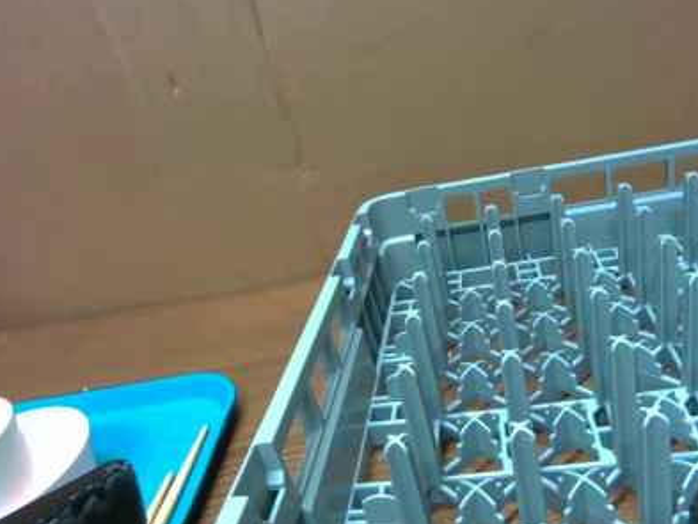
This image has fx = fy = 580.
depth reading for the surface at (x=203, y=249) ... 66.1 centimetres
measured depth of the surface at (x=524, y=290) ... 47.5 centimetres
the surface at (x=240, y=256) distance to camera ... 65.7 centimetres
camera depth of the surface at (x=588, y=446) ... 30.2 centimetres
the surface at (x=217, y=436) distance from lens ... 40.9 centimetres
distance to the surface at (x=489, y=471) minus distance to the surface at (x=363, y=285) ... -13.1 centimetres
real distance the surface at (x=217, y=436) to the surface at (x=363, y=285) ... 15.0 centimetres
